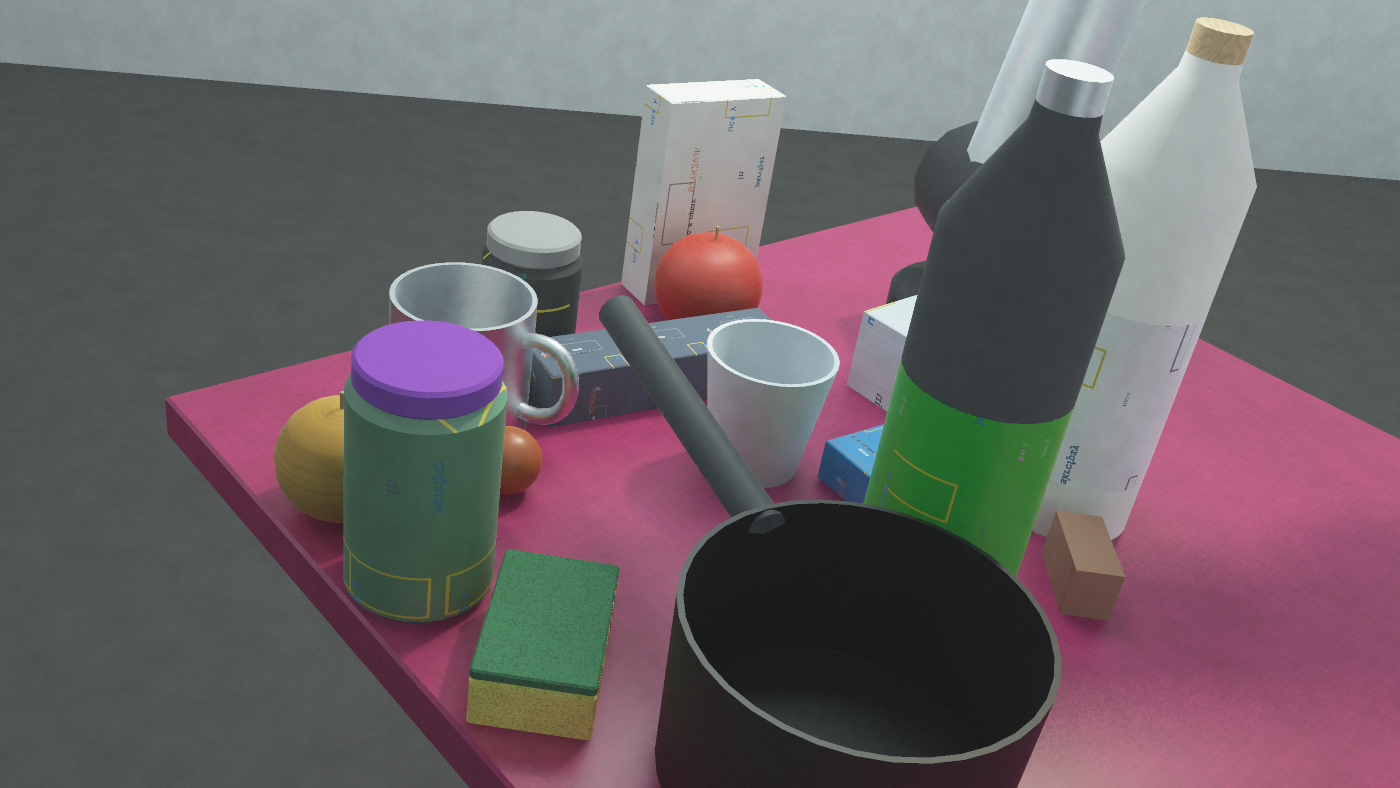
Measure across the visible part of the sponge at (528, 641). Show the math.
Real span ~ 6.0 cm
Edges: (480, 634), (605, 653)
Span in pixels = sqrt((605 - 480)**2 + (653 - 634)**2) = 126 px
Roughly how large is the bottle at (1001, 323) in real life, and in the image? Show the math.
Real span ~ 22.7 cm
Edges: (933, 523), (1090, 65)
Span in pixels = sqrt((1090 - 933)**2 + (523 - 65)**2) = 484 px
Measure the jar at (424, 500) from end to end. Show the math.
Real span ~ 15.1 cm
Edges: (424, 622), (426, 321)
Span in pixels = sqrt((426 - 424)**2 + (622 - 321)**2) = 301 px
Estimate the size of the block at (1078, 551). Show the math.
Real span ~ 6.5 cm
Edges: (1067, 512), (1099, 618)
Span in pixels = sqrt((1099 - 1067)**2 + (618 - 512)**2) = 111 px
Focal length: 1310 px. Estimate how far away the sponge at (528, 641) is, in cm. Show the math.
Distance = focal length * real span / span in pixels = 1310 * 6.0 / 126 = 62.4 cm
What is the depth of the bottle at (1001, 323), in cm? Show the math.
Distance = focal length * real span / span in pixels = 1310 * 22.7 / 484 = 61.4 cm
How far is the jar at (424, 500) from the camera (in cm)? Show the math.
Distance = focal length * real span / span in pixels = 1310 * 15.1 / 301 = 65.7 cm
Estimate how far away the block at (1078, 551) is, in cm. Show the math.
Distance = focal length * real span / span in pixels = 1310 * 6.5 / 111 = 76.7 cm
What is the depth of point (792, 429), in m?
0.787
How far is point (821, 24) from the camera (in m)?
3.171
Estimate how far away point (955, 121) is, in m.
3.362
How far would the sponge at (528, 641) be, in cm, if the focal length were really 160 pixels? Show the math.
Distance = focal length * real span / span in pixels = 160 * 6.0 / 126 = 7.6 cm
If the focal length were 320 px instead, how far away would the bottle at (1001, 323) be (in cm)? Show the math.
Distance = focal length * real span / span in pixels = 320 * 22.7 / 484 = 15.0 cm
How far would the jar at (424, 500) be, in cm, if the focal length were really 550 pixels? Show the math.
Distance = focal length * real span / span in pixels = 550 * 15.1 / 301 = 27.6 cm
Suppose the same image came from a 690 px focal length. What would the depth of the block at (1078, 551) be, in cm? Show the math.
Distance = focal length * real span / span in pixels = 690 * 6.5 / 111 = 40.4 cm
